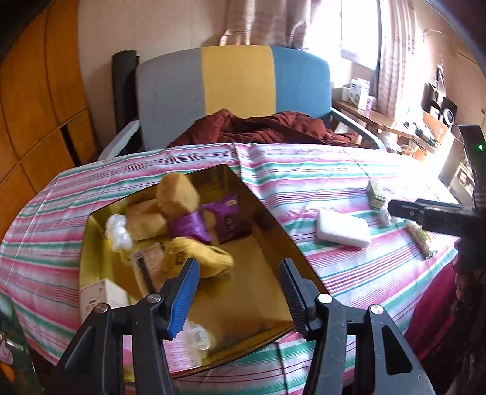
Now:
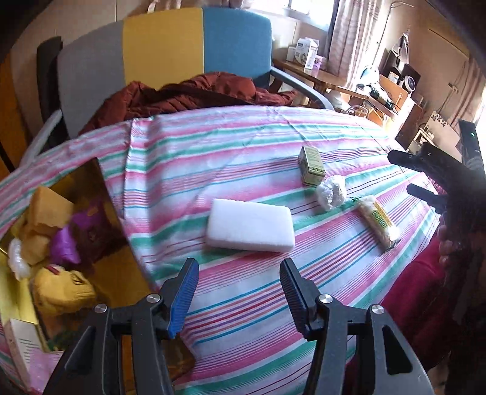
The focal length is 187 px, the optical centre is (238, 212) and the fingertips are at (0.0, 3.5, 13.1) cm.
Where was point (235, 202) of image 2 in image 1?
[334, 212]
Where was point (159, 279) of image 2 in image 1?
[286, 258]
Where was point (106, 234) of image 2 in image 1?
[241, 223]
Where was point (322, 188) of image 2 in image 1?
[384, 210]
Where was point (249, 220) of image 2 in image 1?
[344, 224]
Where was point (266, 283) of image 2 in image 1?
[354, 266]
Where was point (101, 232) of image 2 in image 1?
[237, 220]
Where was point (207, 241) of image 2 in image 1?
[318, 235]
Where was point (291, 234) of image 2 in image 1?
[369, 236]
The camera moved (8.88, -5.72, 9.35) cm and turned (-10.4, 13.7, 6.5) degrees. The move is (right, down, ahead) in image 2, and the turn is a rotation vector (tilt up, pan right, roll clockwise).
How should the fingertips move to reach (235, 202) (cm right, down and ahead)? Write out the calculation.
Match in image 1: (334, 212)
Lens distortion: too large to triangulate
Depth: about 22.0 cm
Right of the camera = (x - centre x) * depth / focal length = (235 - 238) * 22.0 / 187 = -0.4 cm
Down from the camera = (y - centre y) * depth / focal length = (202 - 212) * 22.0 / 187 = -1.2 cm
Offset = (right, down, depth) - fingertips = (-0.4, -1.2, 22.0) - (0.0, 3.5, 13.1) = (-0.4, -4.7, 8.9) cm
Would the fingertips close on that exact spot? no
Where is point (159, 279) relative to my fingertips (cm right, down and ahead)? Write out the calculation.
Match in image 1: (286, 258)
Lens distortion: too large to triangulate
Depth: about 17.8 cm
Right of the camera: about -8.5 cm
Down from the camera: about 7.2 cm
Offset = (right, down, depth) - fingertips = (-8.5, 7.2, 17.8) - (0.0, 3.5, 13.1) = (-8.5, 3.7, 4.7) cm
Would the fingertips close on that exact spot? no
